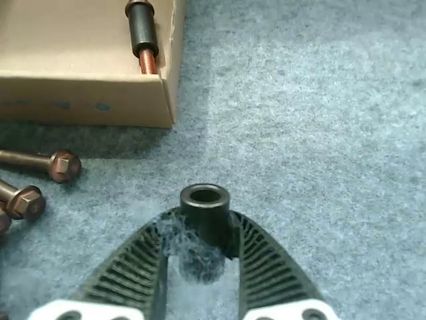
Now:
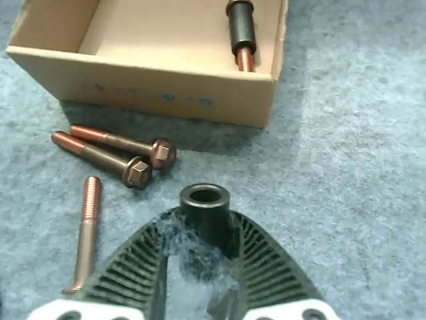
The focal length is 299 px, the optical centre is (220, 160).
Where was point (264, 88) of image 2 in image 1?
[156, 88]
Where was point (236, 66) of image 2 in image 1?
[139, 68]
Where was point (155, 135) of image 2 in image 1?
[57, 146]
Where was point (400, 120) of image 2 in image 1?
[298, 108]
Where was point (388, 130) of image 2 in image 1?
[287, 118]
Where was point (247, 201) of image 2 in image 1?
[158, 202]
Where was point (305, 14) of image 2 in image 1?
[208, 13]
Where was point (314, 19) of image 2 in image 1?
[216, 17]
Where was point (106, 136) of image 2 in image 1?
[1, 153]
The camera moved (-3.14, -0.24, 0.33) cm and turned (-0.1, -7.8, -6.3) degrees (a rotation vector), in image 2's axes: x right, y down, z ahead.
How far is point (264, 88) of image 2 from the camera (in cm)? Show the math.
Match in image 1: (156, 88)
Lens distortion: small
With the camera's turn undone = (156, 88) rotated by (0.1, 7.8, 6.3) degrees = (206, 84)
Shift in x = 206 - 264 = -58 px
Pixels from centre = 206 - 220 = -14 px
Depth = (focal length * move right - pixels from centre * move ahead) / shift = (299 * (-3.14) - (-14) * 0.33) / (-58) = (-938.86 - (-4.62)) / (-58) = -934.24 / (-58) = 16.1 cm
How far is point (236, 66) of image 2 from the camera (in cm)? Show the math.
Match in image 1: (139, 68)
Lens distortion: small
With the camera's turn undone = (139, 68) rotated by (0.1, 7.8, 6.3) degrees = (192, 64)
Shift in x = 192 - 236 = -44 px
Pixels from centre = 192 - 220 = -28 px
Depth = (focal length * move right - pixels from centre * move ahead) / shift = (299 * (-3.14) - (-28) * 0.33) / (-44) = (-938.86 - (-9.24)) / (-44) = -929.62 / (-44) = 21.1 cm
